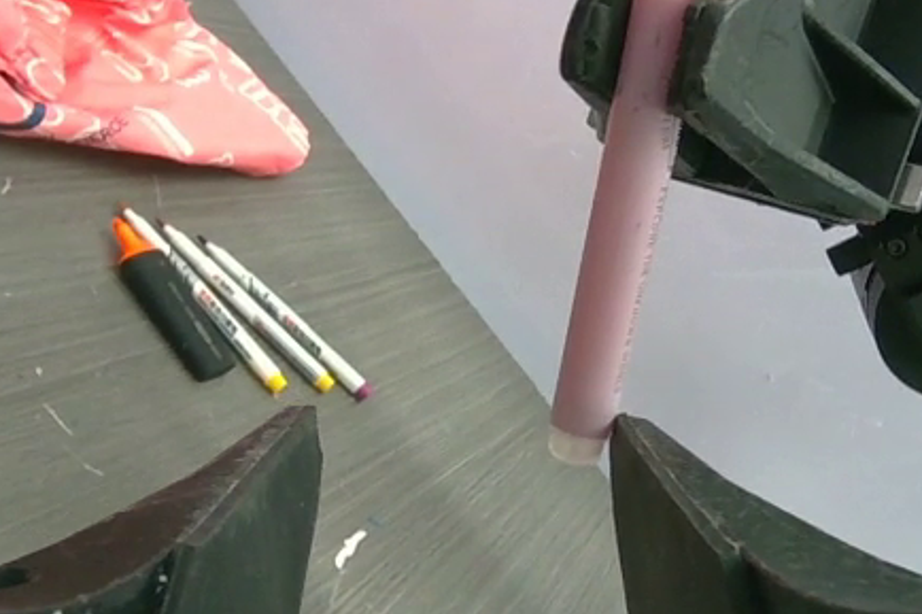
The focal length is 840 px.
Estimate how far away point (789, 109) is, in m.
0.146
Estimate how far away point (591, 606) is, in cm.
53.1
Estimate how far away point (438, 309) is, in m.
0.636
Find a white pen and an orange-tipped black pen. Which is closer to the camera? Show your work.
White pen: at (272, 302), depth: about 48.5 cm
Orange-tipped black pen: at (145, 270), depth: about 41.9 cm
Compare the depths: 41.9 < 48.5
Closer to the camera: orange-tipped black pen
